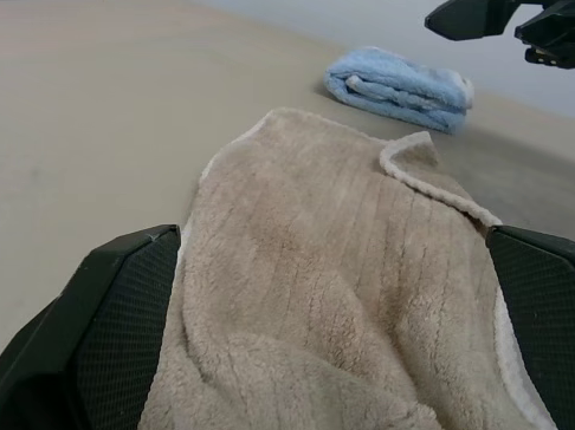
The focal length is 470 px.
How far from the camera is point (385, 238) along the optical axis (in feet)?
0.835

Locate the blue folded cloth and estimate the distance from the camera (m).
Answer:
(398,89), 0.463 m

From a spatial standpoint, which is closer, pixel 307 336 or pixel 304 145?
pixel 307 336

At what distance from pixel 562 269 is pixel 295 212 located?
0.612ft

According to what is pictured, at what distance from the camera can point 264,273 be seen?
0.679 feet

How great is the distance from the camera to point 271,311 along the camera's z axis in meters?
0.187

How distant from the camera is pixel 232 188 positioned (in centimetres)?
25.2

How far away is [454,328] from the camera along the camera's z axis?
17.7cm

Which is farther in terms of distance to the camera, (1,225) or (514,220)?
(514,220)

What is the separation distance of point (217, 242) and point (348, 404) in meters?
0.098

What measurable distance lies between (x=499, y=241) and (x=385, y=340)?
0.096 meters

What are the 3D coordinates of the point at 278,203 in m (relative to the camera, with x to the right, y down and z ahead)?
(-0.005, -0.006, 0.260)

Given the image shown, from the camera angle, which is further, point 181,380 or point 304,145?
point 304,145

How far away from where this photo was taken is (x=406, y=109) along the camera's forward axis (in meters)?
0.469

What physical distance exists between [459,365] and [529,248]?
0.287 feet

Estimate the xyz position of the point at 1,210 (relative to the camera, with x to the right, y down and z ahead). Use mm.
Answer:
(-140, -2, 224)

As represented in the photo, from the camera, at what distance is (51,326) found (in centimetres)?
6.3

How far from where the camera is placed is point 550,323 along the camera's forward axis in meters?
0.080
